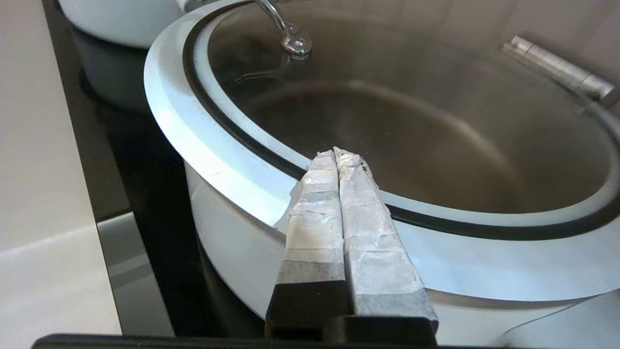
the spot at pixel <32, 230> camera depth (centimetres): 21.3
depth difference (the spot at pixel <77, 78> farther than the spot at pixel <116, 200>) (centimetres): 11.7
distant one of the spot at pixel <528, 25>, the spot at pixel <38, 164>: spot at pixel <528, 25>
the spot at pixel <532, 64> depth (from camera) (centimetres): 32.4
